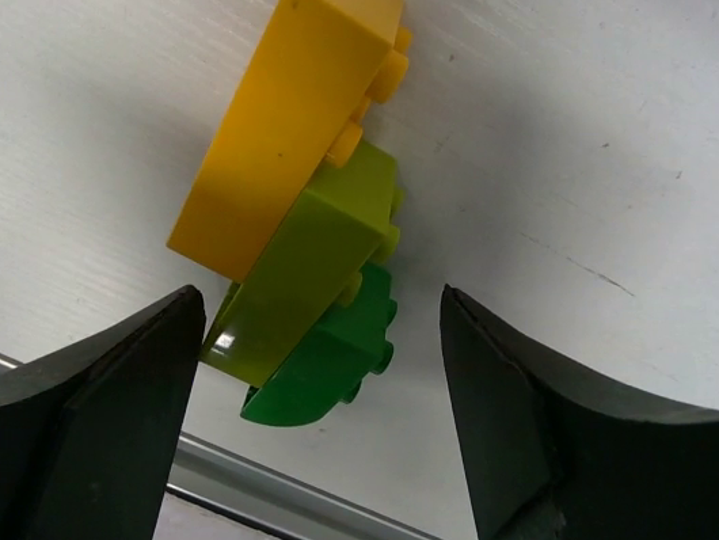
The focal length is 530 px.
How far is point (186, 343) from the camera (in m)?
0.134
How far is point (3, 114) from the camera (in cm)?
13.9
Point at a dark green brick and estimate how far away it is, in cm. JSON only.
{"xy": [331, 376], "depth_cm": 13.3}
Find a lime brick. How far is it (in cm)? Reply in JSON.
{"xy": [318, 254], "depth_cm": 11.0}
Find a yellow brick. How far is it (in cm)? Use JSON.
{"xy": [290, 111], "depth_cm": 9.3}
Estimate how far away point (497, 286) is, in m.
0.150
